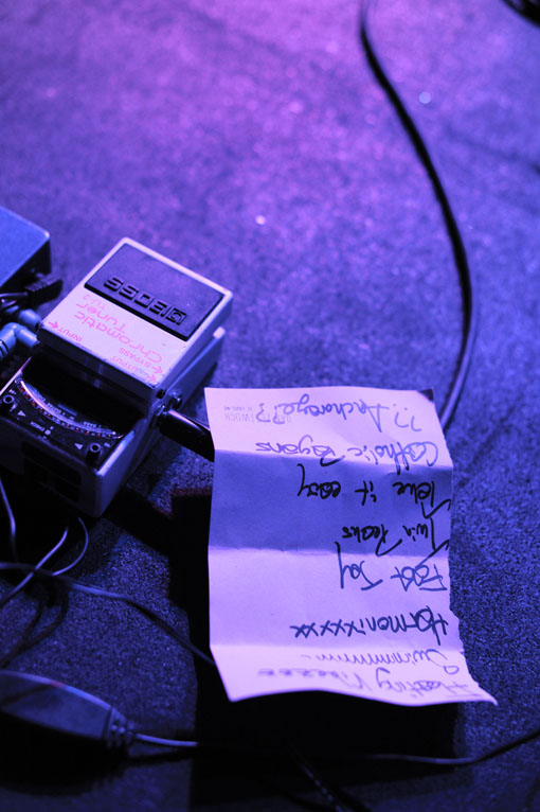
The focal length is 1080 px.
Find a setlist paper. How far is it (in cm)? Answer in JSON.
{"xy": [333, 546], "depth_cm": 62.0}
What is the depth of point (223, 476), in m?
0.619
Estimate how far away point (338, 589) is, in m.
0.609
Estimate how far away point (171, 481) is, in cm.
65.5
